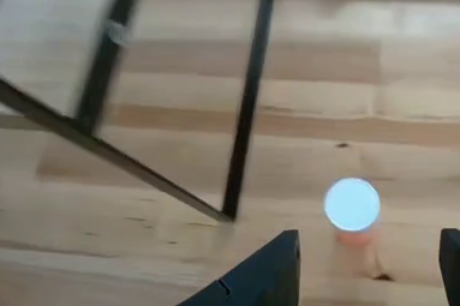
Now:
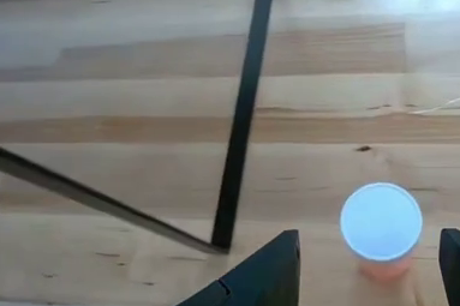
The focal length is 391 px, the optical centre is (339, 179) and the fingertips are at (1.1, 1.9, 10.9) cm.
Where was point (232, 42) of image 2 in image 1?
[238, 48]
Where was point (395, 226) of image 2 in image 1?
[362, 208]
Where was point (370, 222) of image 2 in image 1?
[345, 205]
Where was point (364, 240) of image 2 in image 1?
[341, 217]
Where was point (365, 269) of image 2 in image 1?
[341, 237]
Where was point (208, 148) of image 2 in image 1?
[218, 136]
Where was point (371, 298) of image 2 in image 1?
[342, 258]
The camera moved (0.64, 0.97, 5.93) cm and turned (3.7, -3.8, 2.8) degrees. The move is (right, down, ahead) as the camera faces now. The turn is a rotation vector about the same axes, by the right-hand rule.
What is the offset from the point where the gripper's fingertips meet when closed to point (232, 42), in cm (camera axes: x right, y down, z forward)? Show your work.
In image 1: (238, 48)
Lens distortion: small
Corrected for the turn = (238, 48) rotated by (-3.7, 3.8, -2.8) degrees = (261, 82)
Parallax in y = 82 - 42 = 40 px
Pixels from centre = 82 - 179 = -97 px
Depth = (focal length * move down - pixels from centre * move ahead) / parallax = (391 * 0.97 - (-97) * 5.93) / 40 = (379.27 - (-575.21)) / 40 = 954.48 / 40 = 23.9 cm
Right of the camera = (x - centre x) * depth / focal length = (232 - 339) * 23.9 / 391 = -6.5 cm
Down from the camera = (y - centre y) * depth / focal length = (42 - 179) * 23.9 / 391 = -8.4 cm
Offset = (right, down, depth) - fingertips = (-6.5, -8.4, 23.9) - (1.1, 1.9, 10.9) = (-7.6, -10.3, 13.0) cm
Between the fingers? no
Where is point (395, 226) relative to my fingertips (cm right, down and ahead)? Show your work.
In image 1: (362, 208)
Lens distortion: small
Corrected for the turn = (362, 208) rotated by (-3.7, 3.8, -2.8) degrees = (390, 232)
Parallax in y = 232 - 226 = 6 px, too small to triangulate
Depth ~ 12.3 cm
Right of the camera = (x - centre x) * depth / focal length = (395 - 339) * 12.3 / 391 = 1.8 cm
Down from the camera = (y - centre y) * depth / focal length = (226 - 179) * 12.3 / 391 = 1.5 cm
Offset = (right, down, depth) - fingertips = (1.8, 1.5, 12.3) - (1.1, 1.9, 10.9) = (0.7, -0.4, 1.4) cm
Between the fingers? maybe
